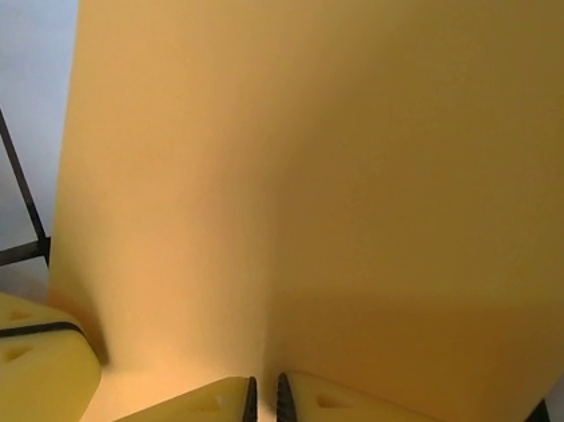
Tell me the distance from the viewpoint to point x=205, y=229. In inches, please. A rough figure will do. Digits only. 4
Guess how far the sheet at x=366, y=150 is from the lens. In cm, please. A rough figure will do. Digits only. 7
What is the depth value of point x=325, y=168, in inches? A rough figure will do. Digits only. 3
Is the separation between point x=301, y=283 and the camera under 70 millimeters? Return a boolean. false
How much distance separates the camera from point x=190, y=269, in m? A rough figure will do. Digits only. 0.10
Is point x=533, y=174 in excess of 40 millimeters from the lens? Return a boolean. true
